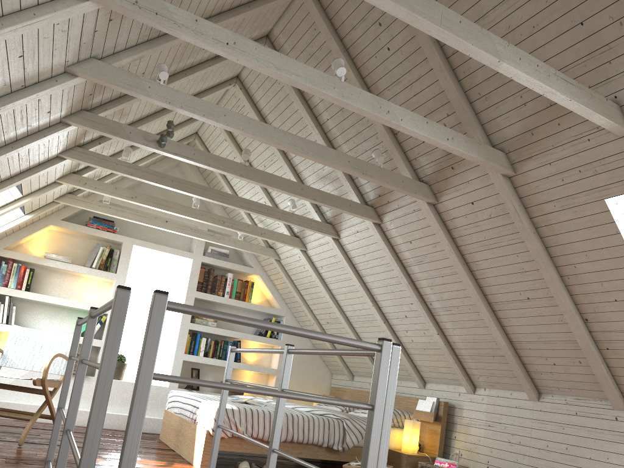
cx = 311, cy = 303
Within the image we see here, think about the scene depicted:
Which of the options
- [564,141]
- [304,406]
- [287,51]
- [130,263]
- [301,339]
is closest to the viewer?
[564,141]

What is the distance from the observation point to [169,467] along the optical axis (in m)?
3.55

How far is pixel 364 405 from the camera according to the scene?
4.91ft

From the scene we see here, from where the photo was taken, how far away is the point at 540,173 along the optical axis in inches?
104

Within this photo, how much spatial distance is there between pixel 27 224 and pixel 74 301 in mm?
794

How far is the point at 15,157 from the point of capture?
307cm

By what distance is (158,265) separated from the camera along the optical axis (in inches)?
224

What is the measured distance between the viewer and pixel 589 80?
2.21 m

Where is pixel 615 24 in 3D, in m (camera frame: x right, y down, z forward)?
(1.15, -1.05, 2.02)

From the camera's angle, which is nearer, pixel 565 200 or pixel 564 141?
pixel 564 141

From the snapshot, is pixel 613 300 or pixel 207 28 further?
pixel 613 300

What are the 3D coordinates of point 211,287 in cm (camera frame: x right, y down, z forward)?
(-106, -17, 564)

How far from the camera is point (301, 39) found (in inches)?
131

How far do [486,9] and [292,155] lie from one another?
203cm

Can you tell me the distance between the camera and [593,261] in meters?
2.70

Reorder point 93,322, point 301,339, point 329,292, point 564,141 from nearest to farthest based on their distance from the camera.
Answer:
point 93,322, point 564,141, point 329,292, point 301,339

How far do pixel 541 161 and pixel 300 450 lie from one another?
255 cm

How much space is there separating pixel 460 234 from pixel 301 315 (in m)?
2.82

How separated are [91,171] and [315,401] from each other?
3.46 meters

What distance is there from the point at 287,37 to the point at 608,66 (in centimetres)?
201

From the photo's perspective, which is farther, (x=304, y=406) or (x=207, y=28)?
(x=304, y=406)

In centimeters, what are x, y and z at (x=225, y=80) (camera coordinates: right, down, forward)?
(-65, -168, 403)

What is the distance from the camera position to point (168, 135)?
279 centimetres
